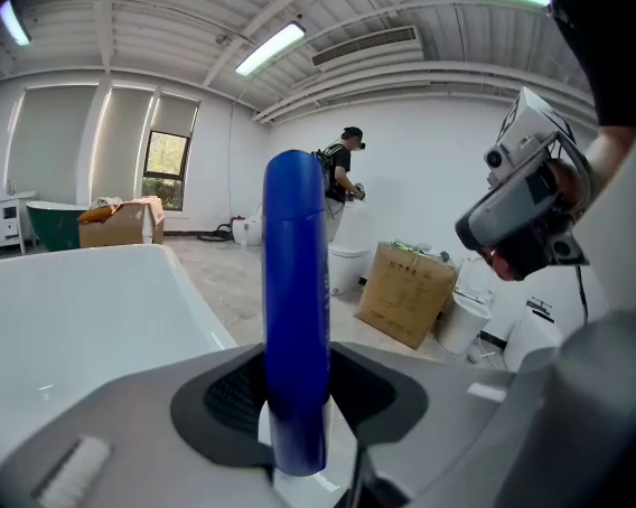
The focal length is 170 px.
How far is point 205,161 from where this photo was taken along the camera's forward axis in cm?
255.3

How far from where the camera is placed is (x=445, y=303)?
1.541 metres

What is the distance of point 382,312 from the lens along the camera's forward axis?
4.018 feet

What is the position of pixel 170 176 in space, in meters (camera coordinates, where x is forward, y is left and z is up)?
(2.253, 2.612, 1.463)

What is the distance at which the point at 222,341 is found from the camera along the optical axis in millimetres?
173

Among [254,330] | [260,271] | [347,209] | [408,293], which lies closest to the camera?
[254,330]

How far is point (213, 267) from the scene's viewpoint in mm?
1644

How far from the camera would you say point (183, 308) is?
22.0cm

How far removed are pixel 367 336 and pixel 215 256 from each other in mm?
2004

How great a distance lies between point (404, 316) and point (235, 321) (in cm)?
117.9

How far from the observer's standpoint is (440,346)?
1.151 metres

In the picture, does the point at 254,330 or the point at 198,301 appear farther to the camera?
the point at 254,330

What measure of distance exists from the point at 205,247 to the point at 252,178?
187.0cm

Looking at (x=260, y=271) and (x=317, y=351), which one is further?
(x=260, y=271)

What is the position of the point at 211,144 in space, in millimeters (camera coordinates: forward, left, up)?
(2519, 1962, 2111)

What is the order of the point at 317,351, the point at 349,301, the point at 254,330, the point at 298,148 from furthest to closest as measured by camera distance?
the point at 298,148
the point at 349,301
the point at 254,330
the point at 317,351

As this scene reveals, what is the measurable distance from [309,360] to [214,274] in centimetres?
177.9

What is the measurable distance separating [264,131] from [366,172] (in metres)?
2.617

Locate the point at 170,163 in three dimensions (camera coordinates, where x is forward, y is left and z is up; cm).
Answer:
(217.9, 258.3, 167.7)

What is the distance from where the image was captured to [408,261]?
110.2 centimetres

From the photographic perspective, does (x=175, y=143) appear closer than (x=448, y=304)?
No

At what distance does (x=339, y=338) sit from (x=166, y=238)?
304.4 cm

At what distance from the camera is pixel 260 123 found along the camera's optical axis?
3028 mm
